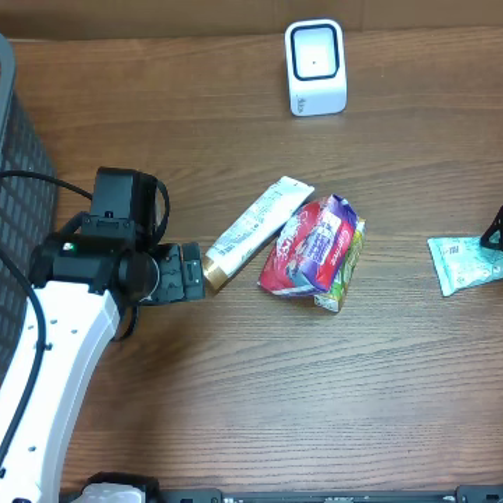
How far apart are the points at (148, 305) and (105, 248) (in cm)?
19.2
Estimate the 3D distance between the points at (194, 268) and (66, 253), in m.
0.218
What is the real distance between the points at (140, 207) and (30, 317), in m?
0.164
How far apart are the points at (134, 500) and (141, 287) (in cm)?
23.9
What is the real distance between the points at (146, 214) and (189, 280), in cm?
13.1
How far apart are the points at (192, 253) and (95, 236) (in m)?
0.203
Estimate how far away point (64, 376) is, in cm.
46.6
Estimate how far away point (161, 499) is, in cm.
71.9
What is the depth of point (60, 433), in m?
0.459
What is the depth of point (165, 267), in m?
0.712
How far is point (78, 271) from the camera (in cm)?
51.9
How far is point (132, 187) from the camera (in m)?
0.599
